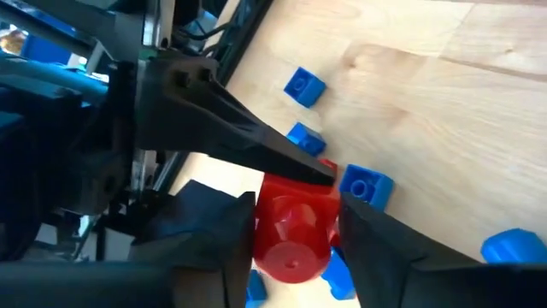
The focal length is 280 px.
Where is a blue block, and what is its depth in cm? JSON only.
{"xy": [304, 88], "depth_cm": 28.6}
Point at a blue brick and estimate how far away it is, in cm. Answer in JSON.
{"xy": [304, 137], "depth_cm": 25.6}
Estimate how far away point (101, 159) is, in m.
0.108
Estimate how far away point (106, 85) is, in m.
0.116
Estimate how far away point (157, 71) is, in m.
0.095
